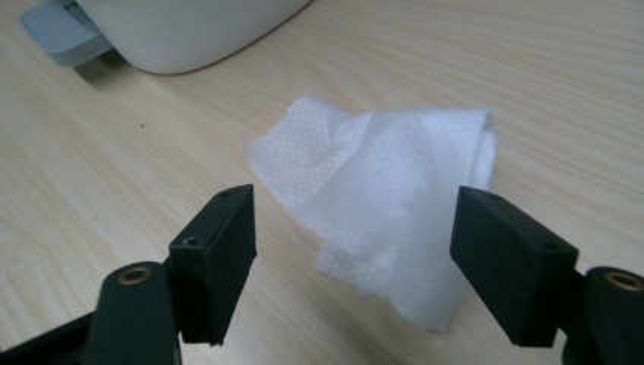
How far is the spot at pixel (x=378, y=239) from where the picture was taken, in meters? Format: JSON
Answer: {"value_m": 0.139}
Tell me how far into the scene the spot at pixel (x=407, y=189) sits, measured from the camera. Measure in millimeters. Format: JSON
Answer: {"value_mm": 134}
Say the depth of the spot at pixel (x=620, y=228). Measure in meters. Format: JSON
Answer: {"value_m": 0.134}
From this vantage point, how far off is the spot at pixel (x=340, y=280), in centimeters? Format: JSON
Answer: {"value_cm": 13.6}
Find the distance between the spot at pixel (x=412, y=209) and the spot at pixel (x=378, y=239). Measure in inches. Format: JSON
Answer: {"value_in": 0.8}
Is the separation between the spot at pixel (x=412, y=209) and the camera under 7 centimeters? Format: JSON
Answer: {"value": false}
